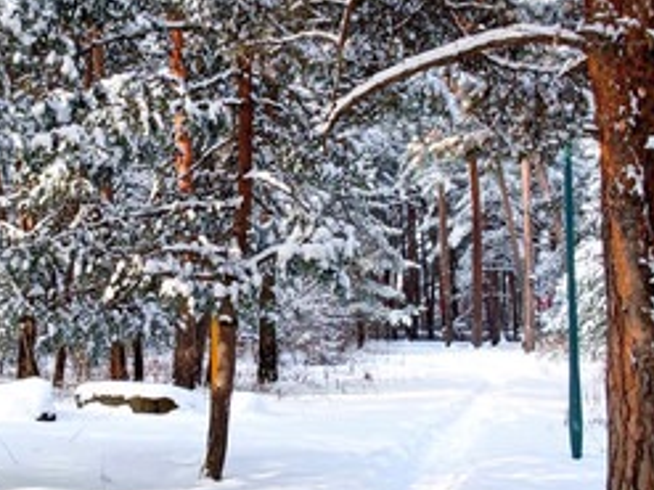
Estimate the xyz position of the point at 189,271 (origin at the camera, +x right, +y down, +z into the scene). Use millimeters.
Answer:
(-1346, 257, 8235)

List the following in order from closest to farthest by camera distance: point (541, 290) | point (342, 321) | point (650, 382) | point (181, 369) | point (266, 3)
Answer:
point (650, 382) → point (266, 3) → point (181, 369) → point (342, 321) → point (541, 290)

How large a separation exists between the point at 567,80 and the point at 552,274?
35039 mm

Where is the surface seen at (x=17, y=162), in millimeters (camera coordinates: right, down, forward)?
(-3363, -898, 8906)

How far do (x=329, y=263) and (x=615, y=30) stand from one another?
4.15m

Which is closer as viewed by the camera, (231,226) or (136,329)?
(231,226)

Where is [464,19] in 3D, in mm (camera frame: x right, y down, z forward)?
(1007, -1729, 6937)

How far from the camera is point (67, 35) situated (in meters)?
8.50

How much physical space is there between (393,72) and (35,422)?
28.3ft

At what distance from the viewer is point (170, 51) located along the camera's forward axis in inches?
399

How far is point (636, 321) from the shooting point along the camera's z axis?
182 inches

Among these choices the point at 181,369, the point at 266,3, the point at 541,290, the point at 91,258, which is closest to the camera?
the point at 266,3

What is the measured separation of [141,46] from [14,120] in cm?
393

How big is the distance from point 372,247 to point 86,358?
33.9 feet

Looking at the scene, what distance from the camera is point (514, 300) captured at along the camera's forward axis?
5477 centimetres

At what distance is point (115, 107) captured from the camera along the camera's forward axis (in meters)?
8.18

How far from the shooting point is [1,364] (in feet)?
86.9

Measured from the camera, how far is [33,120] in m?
7.94

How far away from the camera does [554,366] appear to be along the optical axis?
87.7 ft

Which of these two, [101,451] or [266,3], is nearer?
[266,3]

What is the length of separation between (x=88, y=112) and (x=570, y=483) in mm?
6266

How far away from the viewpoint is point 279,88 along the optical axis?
918 cm

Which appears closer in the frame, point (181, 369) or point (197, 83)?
point (197, 83)
